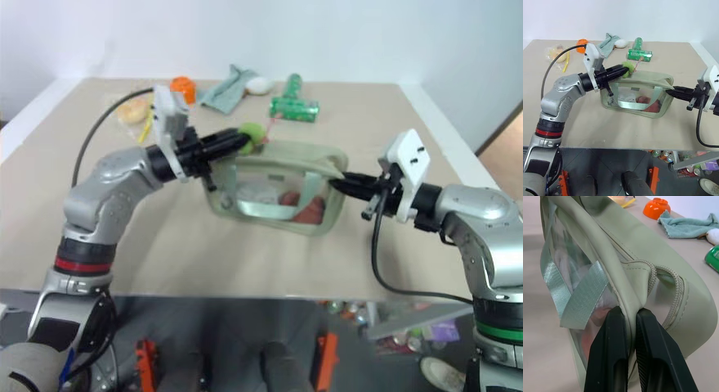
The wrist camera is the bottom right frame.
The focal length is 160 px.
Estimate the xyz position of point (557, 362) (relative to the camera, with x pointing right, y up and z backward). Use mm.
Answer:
(-80, -87, -200)

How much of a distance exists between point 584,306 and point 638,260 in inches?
1.96

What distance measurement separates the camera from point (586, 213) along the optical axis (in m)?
0.117

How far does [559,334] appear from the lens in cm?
22.5

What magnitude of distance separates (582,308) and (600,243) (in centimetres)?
4.7

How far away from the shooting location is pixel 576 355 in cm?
21.1

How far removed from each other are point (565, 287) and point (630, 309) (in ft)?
0.340

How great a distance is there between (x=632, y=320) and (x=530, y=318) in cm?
20.6

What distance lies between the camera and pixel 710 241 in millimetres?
542

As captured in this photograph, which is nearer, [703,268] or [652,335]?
[652,335]

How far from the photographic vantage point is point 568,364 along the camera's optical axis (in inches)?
7.95

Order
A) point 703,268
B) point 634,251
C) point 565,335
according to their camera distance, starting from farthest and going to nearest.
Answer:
point 703,268 > point 565,335 > point 634,251

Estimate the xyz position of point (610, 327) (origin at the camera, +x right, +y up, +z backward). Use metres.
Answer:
(-0.005, -0.014, -0.071)

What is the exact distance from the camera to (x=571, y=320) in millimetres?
126

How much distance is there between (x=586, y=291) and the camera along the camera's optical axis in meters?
0.107

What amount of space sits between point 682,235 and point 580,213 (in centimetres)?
48.6

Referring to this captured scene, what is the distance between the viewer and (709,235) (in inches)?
21.18

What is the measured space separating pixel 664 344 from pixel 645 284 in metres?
0.039

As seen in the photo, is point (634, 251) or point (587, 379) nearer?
point (587, 379)

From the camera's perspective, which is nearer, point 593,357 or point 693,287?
point 593,357

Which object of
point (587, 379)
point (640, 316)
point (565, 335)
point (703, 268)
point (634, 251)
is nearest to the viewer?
point (587, 379)

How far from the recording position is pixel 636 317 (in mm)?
82

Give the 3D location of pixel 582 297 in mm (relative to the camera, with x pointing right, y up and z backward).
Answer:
(-27, -3, -111)
